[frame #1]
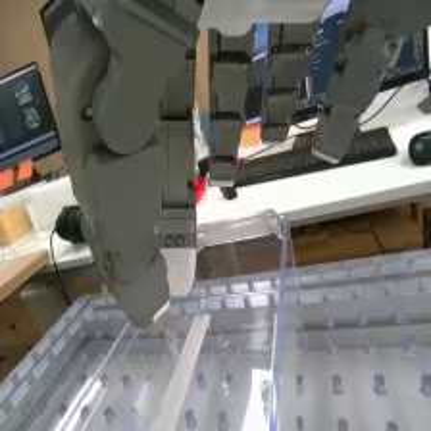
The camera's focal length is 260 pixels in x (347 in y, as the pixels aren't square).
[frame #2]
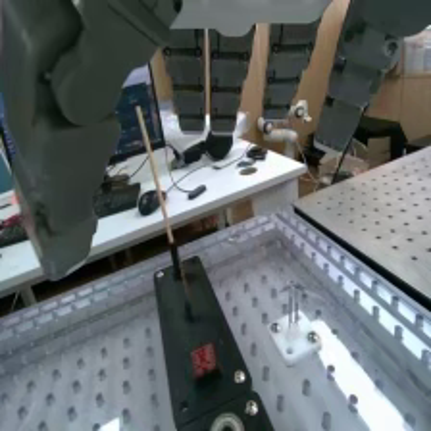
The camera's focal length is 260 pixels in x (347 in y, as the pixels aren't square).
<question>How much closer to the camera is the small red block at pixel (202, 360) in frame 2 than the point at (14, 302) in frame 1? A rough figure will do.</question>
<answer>1796 mm.</answer>
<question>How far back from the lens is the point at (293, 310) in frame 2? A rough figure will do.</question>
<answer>Roughly 281 mm.</answer>
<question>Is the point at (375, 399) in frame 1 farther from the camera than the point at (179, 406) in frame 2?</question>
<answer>No.</answer>
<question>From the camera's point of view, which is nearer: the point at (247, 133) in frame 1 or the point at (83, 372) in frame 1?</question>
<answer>The point at (83, 372) in frame 1.</answer>
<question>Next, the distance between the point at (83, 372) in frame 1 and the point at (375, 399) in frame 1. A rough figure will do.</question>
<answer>Roughly 261 mm.</answer>
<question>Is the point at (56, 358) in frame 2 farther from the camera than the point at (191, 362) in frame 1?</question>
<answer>Yes.</answer>
